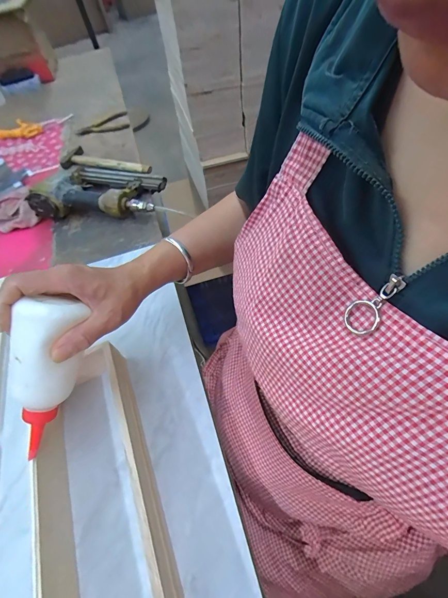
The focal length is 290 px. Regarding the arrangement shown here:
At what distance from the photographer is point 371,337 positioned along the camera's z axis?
0.163 m

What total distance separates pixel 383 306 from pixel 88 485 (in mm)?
347

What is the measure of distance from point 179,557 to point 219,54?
2.249ft

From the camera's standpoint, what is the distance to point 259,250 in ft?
0.729

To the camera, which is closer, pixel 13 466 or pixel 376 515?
pixel 376 515

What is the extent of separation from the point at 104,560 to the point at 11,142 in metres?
1.026

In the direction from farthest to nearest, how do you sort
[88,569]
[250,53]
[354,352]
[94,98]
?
[94,98] > [250,53] > [88,569] > [354,352]

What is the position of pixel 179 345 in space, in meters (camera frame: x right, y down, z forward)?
(-0.061, 0.064, 0.406)

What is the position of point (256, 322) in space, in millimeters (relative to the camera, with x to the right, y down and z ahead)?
(24, 17, 211)

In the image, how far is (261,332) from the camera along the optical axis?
0.206 m

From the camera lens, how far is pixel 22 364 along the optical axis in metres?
0.250

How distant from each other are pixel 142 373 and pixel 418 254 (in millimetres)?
342

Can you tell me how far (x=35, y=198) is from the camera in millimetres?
567

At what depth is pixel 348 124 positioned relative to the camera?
0.513 ft

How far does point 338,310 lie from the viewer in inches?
7.07

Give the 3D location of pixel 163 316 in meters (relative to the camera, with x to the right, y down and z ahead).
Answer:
(-0.090, 0.027, 0.436)

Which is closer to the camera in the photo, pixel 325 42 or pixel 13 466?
pixel 325 42

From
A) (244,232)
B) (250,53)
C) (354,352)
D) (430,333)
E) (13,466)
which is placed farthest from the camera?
(250,53)

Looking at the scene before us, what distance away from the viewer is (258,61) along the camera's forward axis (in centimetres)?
50.7

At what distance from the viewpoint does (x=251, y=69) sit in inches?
20.12

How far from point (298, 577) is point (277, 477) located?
10.9 cm

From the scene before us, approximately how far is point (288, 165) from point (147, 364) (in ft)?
0.995

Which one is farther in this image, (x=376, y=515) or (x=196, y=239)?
(x=196, y=239)
